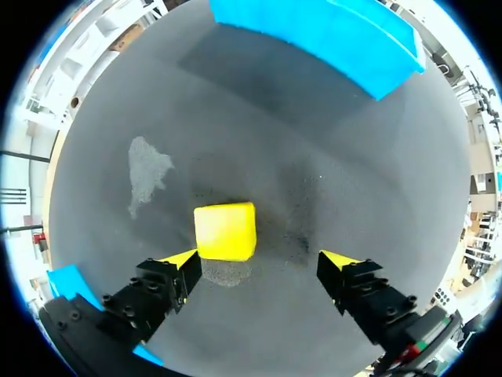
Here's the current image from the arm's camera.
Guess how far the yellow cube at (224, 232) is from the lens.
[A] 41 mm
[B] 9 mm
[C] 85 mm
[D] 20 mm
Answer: [C] 85 mm
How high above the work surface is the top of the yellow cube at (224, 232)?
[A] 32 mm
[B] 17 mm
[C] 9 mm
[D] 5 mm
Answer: [A] 32 mm
